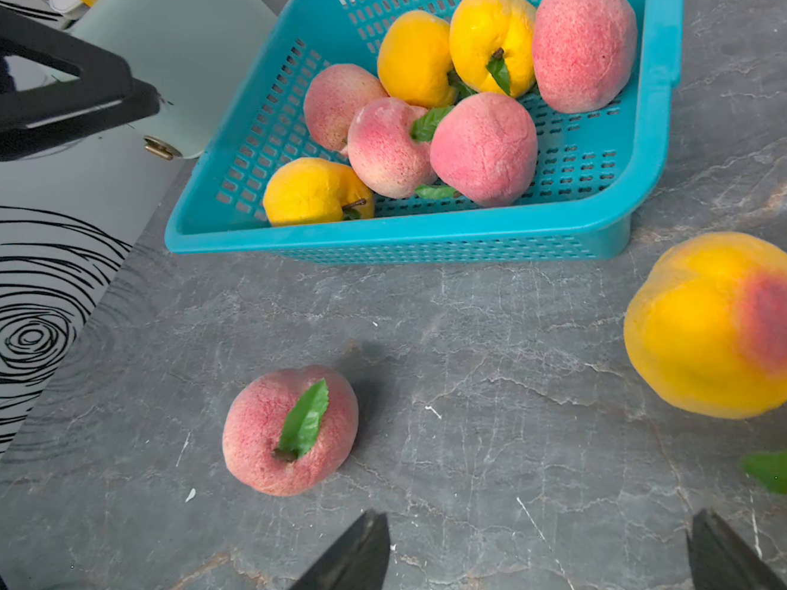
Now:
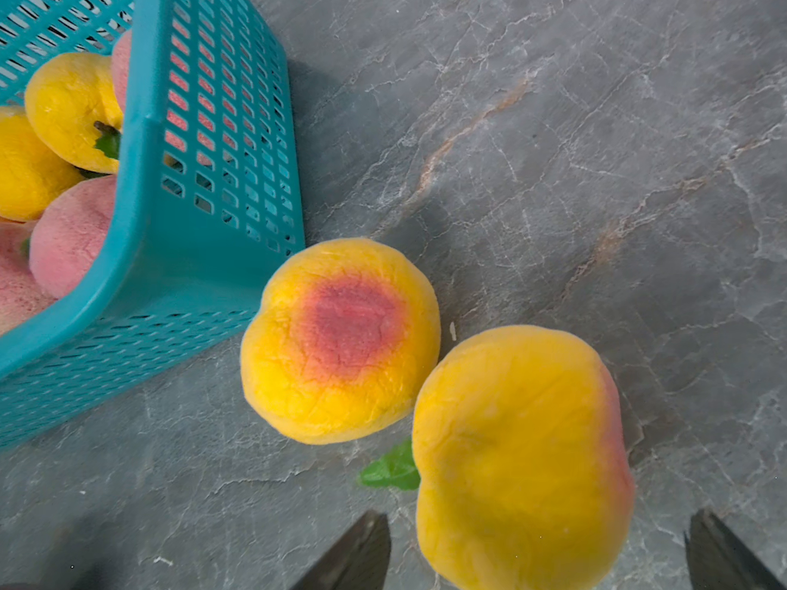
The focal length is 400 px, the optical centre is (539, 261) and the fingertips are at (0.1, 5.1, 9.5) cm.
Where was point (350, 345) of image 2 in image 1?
[777, 341]
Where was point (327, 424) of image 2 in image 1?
[707, 394]
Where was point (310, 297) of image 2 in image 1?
[752, 282]
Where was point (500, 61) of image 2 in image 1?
out of view
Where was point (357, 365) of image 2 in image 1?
[778, 361]
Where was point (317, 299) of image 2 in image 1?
[758, 287]
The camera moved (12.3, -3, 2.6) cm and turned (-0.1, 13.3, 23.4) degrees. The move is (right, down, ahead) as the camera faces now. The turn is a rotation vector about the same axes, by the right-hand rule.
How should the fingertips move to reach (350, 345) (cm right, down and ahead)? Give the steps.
In image 1: (777, 341)
Lens distortion: small
Corrected for the turn = (777, 341) rotated by (0.1, -13.3, -23.4) degrees = (677, 259)
Disparity in x = 677 - 350 = 327 px
Pixels from centre = 677 - 539 = 138 px
Depth = (focal length · move right - pixels from centre · move ahead) / disparity = (400 · 12.3 - 138 · 2.6) / 327 = (4920 - 358.8) / 327 = 4561.2 / 327 = 13.9 cm
Right of the camera ≈ -6.6 cm
Down from the camera ≈ 2.7 cm
From the fingertips = (right, down, depth) - fingertips = (-6.6, 2.7, 13.9) - (0.1, 5.1, 9.5) = (-6.7, -2.4, 4.4) cm
Between the fingers? no
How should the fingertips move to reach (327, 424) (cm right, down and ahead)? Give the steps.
In image 1: (707, 394)
Lens distortion: small
Corrected for the turn = (707, 394) rotated by (0.1, -13.3, -23.4) degrees = (643, 329)
Disparity in x = 643 - 327 = 316 px
Pixels from centre = 643 - 539 = 104 px
Depth = (focal length · move right - pixels from centre · move ahead) / disparity = (400 · 12.3 - 104 · 2.6) / 316 = (4920 - 270.4) / 316 = 4649.6 / 316 = 14.7 cm
Right of the camera ≈ -7.8 cm
Down from the camera ≈ 5.6 cm
From the fingertips = (right, down, depth) - fingertips = (-7.8, 5.6, 14.7) - (0.1, 5.1, 9.5) = (-7.9, 0.5, 5.2) cm
Between the fingers? no
